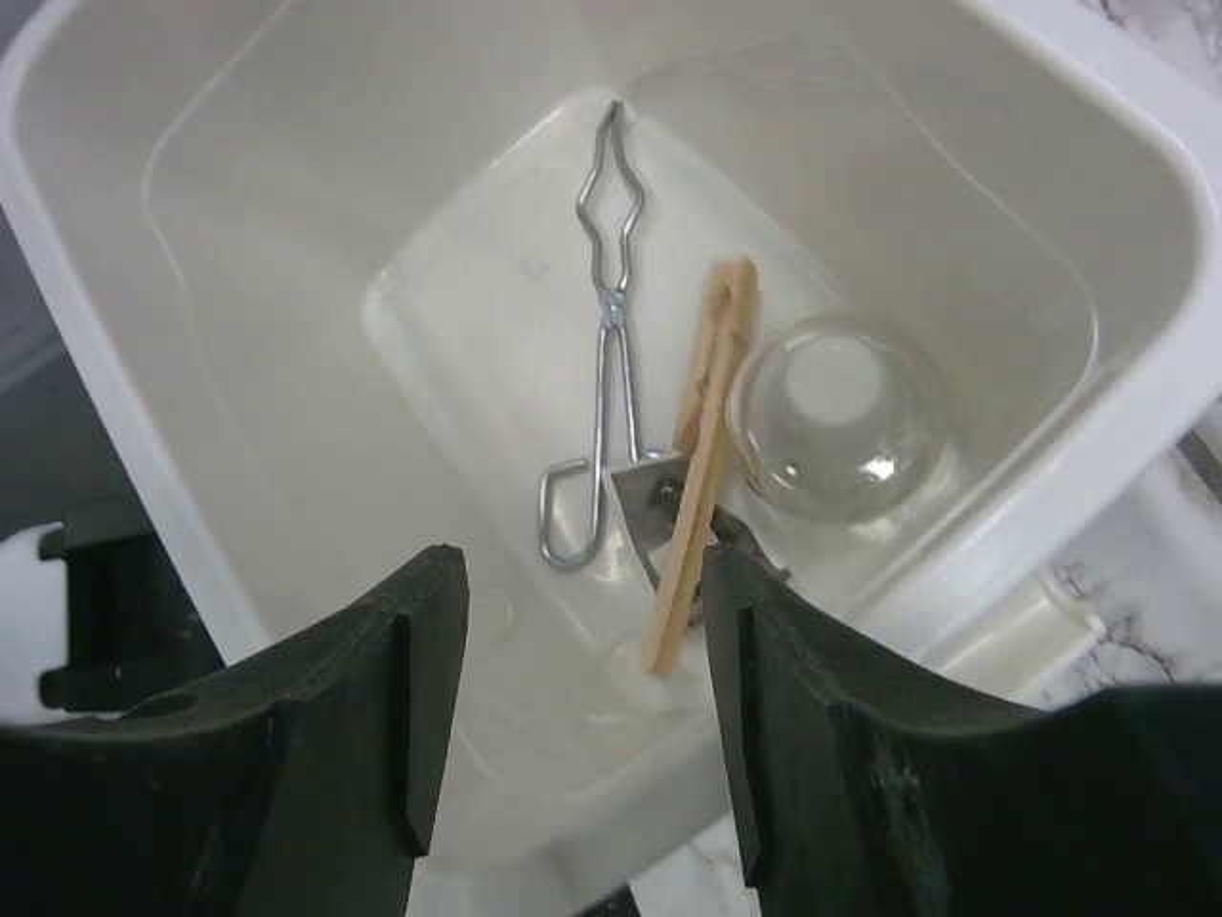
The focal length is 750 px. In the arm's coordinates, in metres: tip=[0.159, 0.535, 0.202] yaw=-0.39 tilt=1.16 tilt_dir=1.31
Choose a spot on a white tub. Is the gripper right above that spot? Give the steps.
White tub: pixel (291, 214)
Going straight down, the gripper lands at: (726, 618)
Error right in the image ≈ -0.179 m
Error up in the image ≈ 0.182 m
Image right, in the arm's axes = (cos(yaw), sin(yaw)) = (cos(-0.39), sin(-0.39)) = (0.925, -0.380)
Image up, in the arm's axes = (-sin(yaw), cos(yaw)) = (0.380, 0.925)
Move = error right × image right + error up × image up = -0.179 × (0.925, -0.380) + 0.182 × (0.380, 0.925) = (-0.096, 0.236) m
New position = tip + move = (0.159, 0.535) + (-0.096, 0.236) = (0.063, 0.771) m
Length of the move = √((-0.096)² + 0.236²) = 0.255 m
Lined up (within 0.02 m)? 0.255 ≥ 0.02, so no
